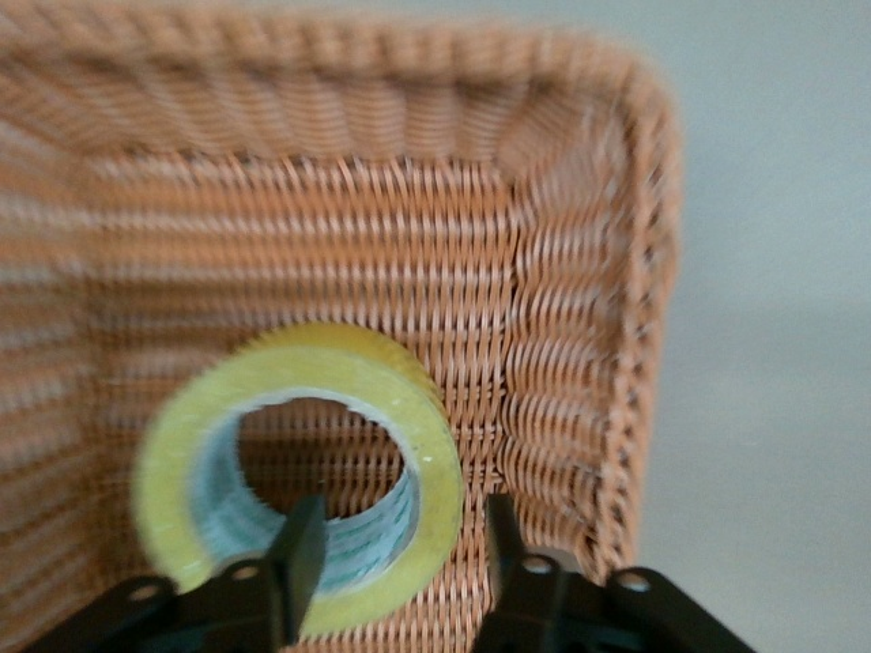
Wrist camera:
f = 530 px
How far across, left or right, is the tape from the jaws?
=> 7.4 cm left.
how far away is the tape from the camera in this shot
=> Around 18.5 cm.
